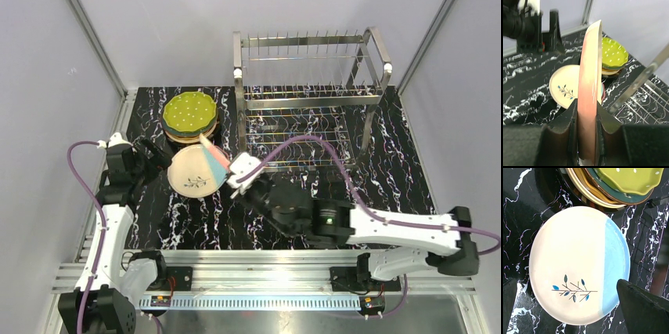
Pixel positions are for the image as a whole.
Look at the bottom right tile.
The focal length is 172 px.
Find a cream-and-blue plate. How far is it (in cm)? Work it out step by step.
Location: (578, 266)
Endpoints: (579, 206), (579, 325)
Size in the image = 325 - 206 = 119 px
Physical size ≈ 20.6 cm
Depth = focal length × physical size / size in the image = 172 × 20.6 / 119 = 29.8 cm
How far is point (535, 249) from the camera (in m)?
0.261
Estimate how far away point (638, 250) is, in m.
0.431
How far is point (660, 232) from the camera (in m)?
0.475
